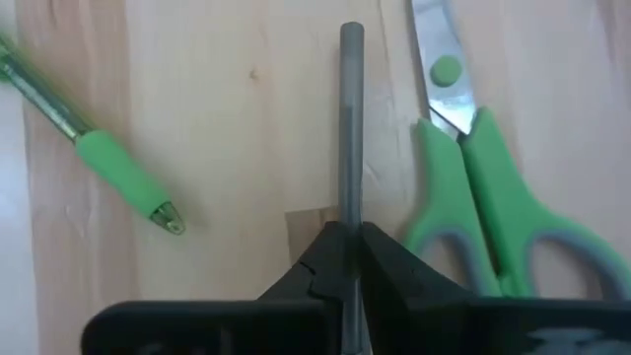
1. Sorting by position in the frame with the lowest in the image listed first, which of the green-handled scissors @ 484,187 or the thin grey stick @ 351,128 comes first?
The green-handled scissors
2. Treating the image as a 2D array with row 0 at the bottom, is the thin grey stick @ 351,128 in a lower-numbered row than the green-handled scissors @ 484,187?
No
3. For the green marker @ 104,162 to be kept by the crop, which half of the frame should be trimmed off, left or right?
Right
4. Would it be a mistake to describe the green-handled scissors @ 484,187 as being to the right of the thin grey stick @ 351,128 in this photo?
No
